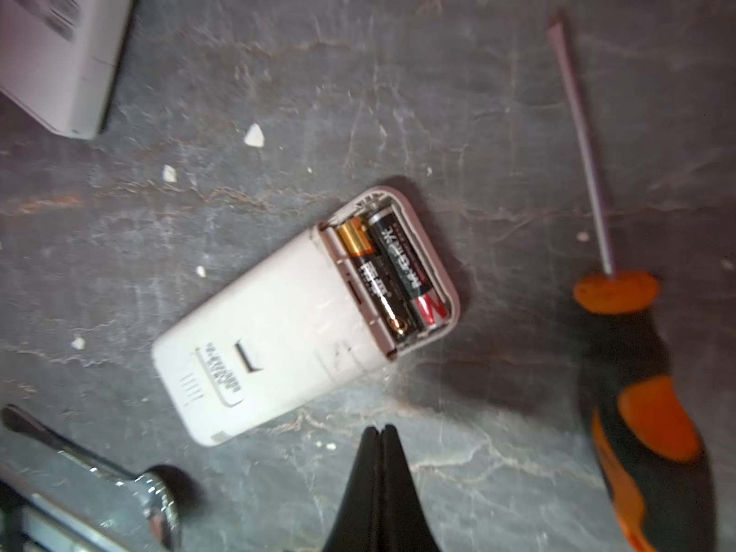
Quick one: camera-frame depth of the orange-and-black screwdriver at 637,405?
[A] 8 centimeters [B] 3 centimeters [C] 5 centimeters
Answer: [A]
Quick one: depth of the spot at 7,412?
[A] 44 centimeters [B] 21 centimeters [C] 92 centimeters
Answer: [B]
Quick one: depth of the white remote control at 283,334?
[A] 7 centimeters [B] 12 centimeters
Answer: [B]
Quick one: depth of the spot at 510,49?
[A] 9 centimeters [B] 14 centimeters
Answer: [A]
